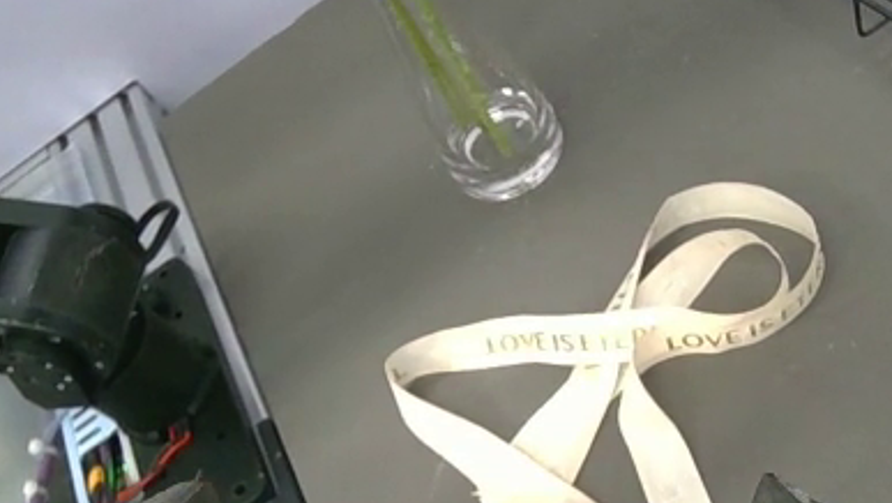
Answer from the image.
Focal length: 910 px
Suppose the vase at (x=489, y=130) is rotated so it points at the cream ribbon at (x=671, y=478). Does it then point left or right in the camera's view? Right
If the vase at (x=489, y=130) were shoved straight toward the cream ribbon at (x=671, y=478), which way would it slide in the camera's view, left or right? Right
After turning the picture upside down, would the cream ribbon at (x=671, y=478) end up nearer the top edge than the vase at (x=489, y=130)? Yes
